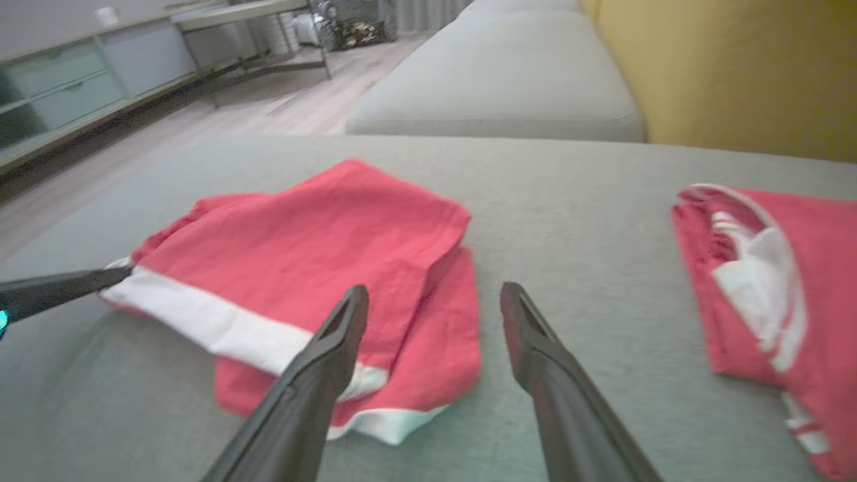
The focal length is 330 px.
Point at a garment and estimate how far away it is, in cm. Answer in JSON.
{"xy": [302, 242], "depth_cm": 21.9}
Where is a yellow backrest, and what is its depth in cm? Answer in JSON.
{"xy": [736, 67], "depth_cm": 39.5}
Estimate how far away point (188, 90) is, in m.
2.36
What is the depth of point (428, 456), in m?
0.17
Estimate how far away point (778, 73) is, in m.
0.38
